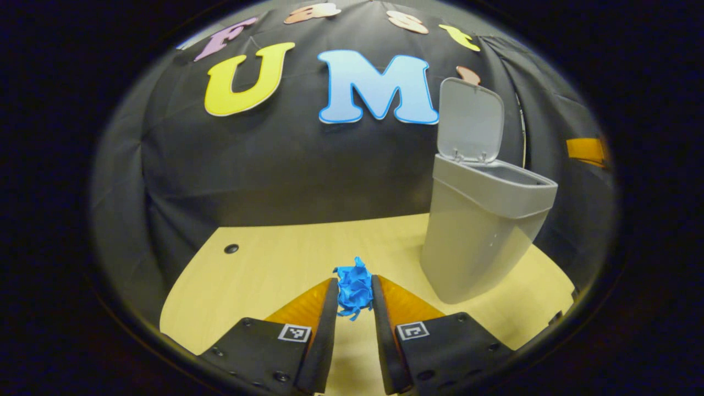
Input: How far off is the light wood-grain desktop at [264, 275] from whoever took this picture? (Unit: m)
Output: Roughly 0.398m.
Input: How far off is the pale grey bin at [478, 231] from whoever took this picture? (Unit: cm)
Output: Estimated at 22.4cm.
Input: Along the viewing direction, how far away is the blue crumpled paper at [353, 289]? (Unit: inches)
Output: The camera is 4.9in from the blue crumpled paper at [353, 289].
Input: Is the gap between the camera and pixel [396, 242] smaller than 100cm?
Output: Yes.
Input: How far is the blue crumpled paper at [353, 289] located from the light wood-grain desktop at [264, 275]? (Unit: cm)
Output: Close to 39.5cm.
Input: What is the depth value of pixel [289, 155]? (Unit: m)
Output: Somewhere near 0.508m.
